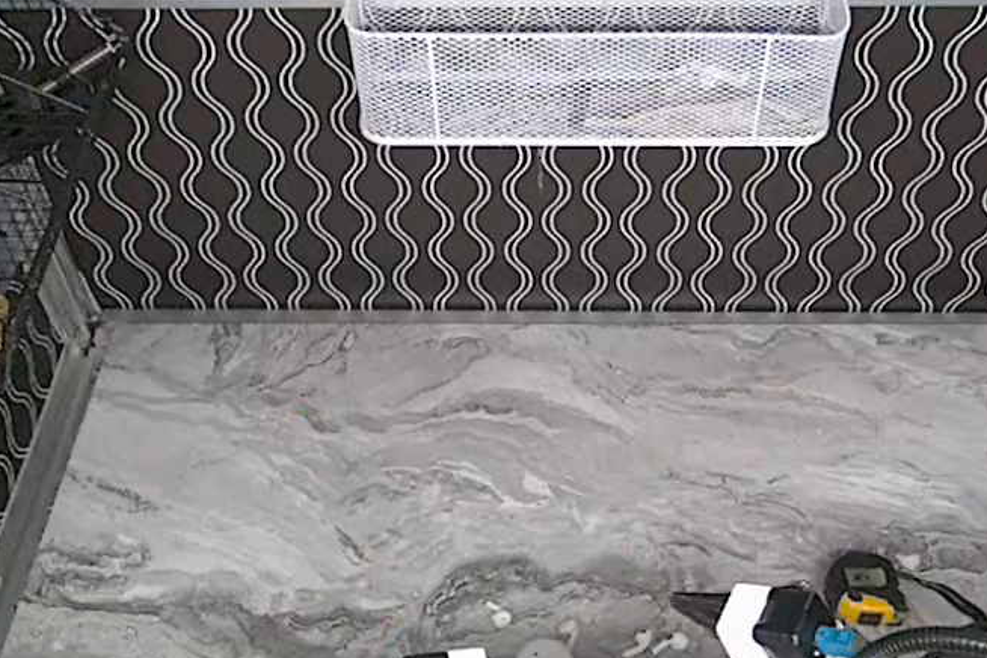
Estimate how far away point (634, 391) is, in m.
1.17
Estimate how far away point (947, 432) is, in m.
1.14
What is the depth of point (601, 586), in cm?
102.1
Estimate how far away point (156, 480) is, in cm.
109.5
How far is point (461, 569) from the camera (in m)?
1.03
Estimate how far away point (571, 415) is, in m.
1.15
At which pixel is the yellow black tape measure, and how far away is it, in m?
(867, 589), 0.997 m
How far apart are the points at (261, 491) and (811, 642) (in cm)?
69.3
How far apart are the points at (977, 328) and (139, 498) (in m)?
0.89
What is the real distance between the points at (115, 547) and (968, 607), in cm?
78.1
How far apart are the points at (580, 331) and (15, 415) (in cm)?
58.7
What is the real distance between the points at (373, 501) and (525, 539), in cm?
15.4
